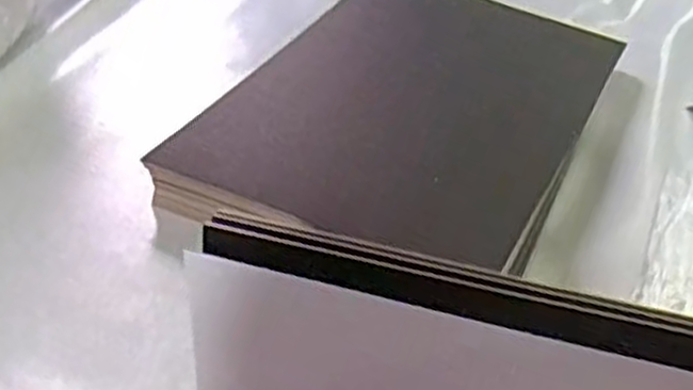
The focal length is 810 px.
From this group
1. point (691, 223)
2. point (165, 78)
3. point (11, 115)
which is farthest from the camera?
point (165, 78)

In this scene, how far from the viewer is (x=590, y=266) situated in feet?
1.799

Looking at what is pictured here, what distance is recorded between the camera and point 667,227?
0.566m

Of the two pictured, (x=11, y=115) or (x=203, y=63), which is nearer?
(x=11, y=115)

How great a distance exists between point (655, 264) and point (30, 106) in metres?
0.479

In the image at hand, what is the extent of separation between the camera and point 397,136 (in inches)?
23.94

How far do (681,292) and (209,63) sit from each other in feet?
1.425

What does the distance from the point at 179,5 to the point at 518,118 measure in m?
0.342

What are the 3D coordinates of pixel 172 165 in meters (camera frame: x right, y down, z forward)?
(-0.119, -0.020, 0.561)

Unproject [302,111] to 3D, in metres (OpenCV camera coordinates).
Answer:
(-0.033, -0.063, 0.608)

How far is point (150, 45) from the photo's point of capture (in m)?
0.718

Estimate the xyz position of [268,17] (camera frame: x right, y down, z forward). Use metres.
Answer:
(-0.075, -0.171, 0.782)

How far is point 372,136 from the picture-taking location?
1.980 ft

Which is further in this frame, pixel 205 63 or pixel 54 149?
pixel 205 63

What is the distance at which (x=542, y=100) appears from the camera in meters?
0.655

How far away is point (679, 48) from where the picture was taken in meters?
0.832

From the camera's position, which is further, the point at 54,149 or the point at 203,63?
the point at 203,63

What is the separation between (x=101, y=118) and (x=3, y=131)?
0.071 metres

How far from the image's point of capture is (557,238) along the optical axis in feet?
1.861

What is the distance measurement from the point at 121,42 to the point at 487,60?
1.044 feet

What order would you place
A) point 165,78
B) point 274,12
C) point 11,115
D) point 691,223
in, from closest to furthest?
point 691,223
point 11,115
point 165,78
point 274,12

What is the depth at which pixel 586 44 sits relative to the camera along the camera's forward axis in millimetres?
721

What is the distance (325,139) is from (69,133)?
19.8 centimetres
